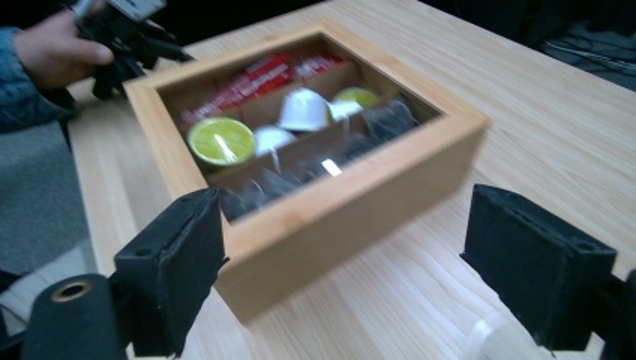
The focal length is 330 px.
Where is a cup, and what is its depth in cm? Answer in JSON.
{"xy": [305, 107], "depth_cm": 29.4}
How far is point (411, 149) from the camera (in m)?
0.230
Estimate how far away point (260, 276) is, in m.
0.206
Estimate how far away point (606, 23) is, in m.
1.705
